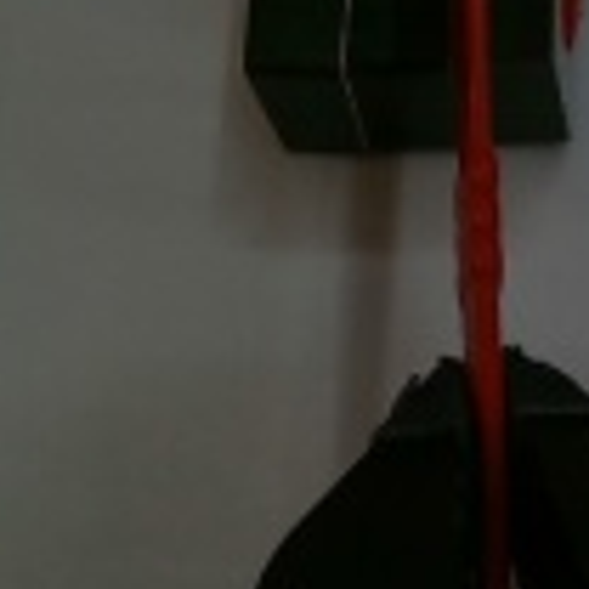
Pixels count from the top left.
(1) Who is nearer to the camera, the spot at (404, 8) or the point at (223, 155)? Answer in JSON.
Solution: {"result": "spot at (404, 8)"}
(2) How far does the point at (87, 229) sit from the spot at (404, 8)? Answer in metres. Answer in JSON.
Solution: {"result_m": 0.080}
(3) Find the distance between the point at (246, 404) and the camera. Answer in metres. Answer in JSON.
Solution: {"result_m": 0.190}
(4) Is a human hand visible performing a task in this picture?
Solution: No
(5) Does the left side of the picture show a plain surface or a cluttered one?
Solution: A plain surface
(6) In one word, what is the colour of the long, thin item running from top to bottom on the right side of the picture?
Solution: Red
